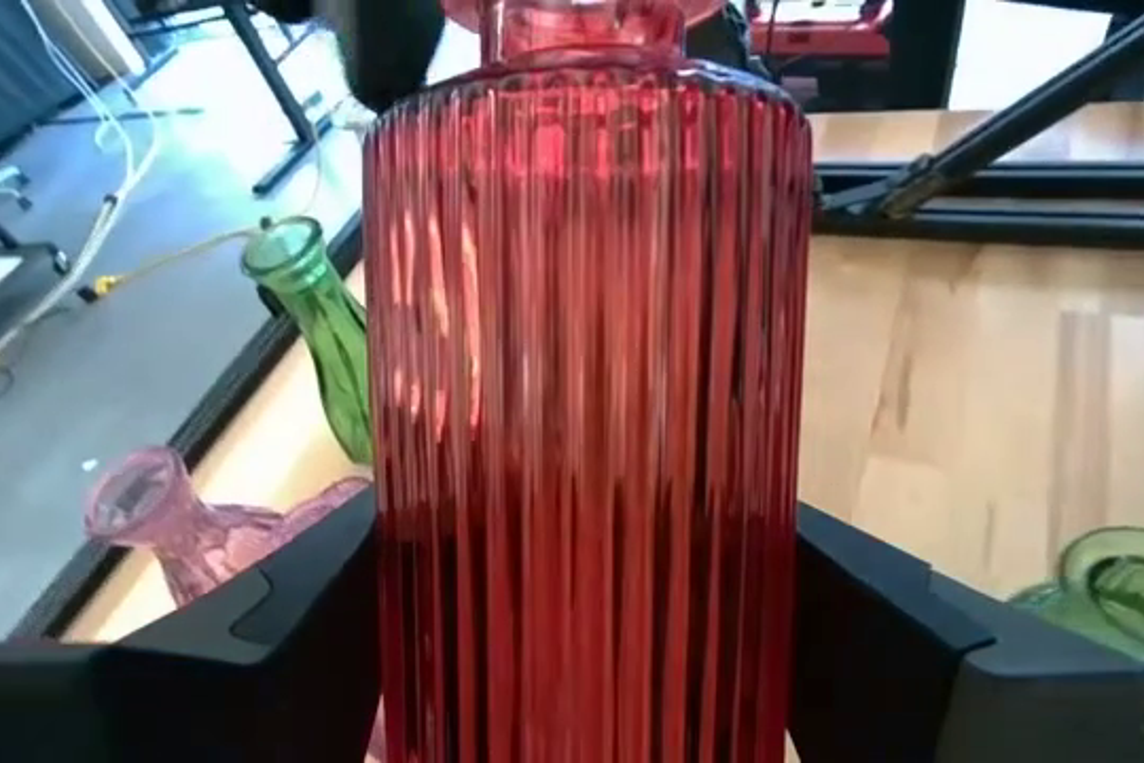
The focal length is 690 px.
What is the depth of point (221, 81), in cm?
407.5
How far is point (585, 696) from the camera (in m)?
0.069
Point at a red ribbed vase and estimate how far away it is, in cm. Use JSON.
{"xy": [592, 382], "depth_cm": 6.7}
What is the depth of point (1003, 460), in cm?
40.3
